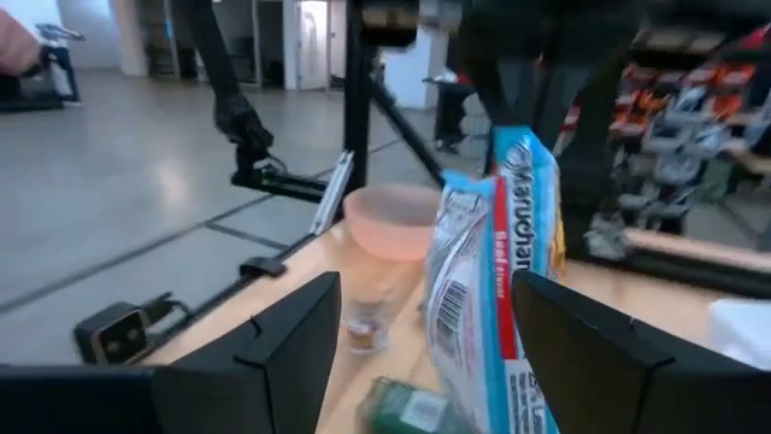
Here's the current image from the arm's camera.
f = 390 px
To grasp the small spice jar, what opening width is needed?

3.8 cm.

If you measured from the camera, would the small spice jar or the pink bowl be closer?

The small spice jar.

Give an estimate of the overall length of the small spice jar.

5.9 cm.

